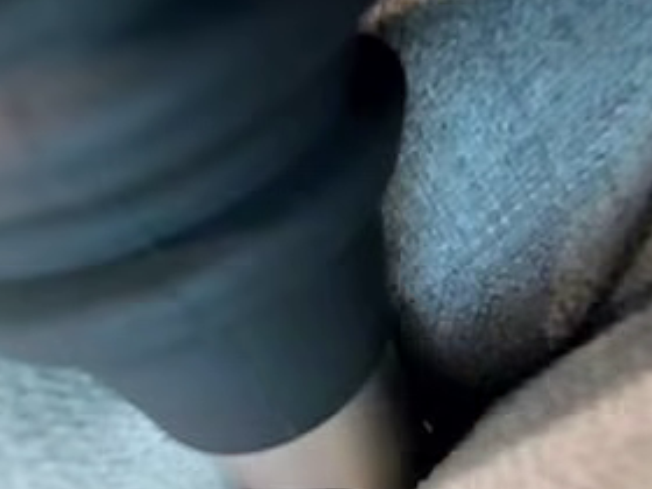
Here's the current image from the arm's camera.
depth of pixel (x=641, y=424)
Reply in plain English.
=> The range from the camera to pixel (x=641, y=424) is 0.065 metres.
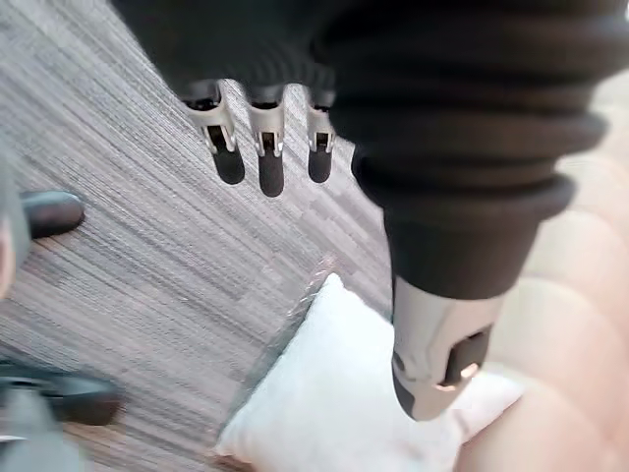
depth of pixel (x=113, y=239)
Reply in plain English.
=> The range from the camera to pixel (x=113, y=239) is 0.491 metres.
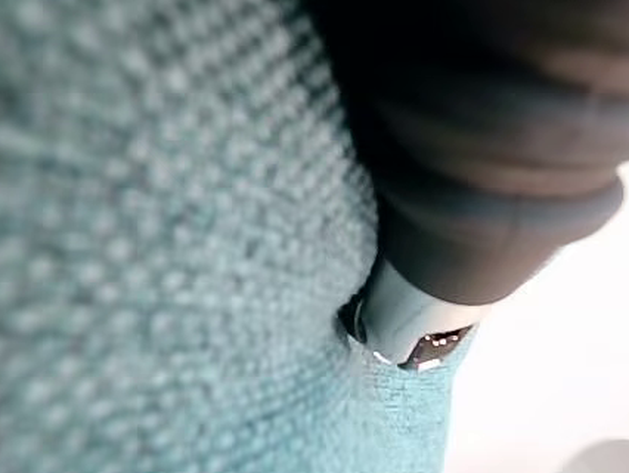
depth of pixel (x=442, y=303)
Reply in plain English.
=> The range from the camera to pixel (x=442, y=303) is 0.077 metres.
